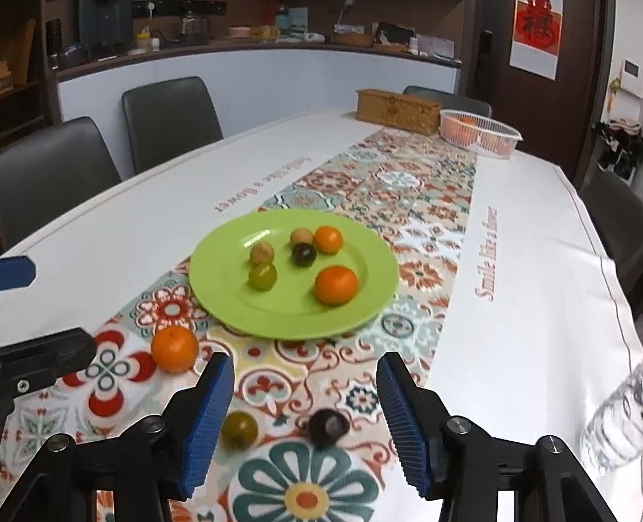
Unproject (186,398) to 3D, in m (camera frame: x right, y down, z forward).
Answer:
(-0.040, 0.041, 0.089)

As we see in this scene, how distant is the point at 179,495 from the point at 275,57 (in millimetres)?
1877

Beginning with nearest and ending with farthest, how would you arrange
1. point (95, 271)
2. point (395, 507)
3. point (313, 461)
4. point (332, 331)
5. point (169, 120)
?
point (395, 507) < point (313, 461) < point (332, 331) < point (95, 271) < point (169, 120)

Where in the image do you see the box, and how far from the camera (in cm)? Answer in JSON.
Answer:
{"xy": [397, 110], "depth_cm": 94.1}

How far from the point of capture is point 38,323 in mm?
270

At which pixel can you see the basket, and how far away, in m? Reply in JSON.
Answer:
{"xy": [479, 134], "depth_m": 0.798}

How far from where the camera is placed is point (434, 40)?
1.678m

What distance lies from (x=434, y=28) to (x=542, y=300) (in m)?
2.030

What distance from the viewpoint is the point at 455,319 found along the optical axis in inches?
12.82

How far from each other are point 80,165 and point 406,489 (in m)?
0.995

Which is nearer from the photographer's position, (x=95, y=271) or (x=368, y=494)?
(x=368, y=494)

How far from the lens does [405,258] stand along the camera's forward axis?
405 millimetres

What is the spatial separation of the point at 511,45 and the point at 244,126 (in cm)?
179.5

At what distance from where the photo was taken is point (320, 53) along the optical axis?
1.806 meters

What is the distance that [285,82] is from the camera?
1.690 meters

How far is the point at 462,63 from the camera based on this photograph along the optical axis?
1.671 m

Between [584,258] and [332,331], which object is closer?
[332,331]

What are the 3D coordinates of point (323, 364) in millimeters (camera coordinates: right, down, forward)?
(2, 86, 274)

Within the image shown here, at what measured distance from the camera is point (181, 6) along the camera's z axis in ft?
4.231
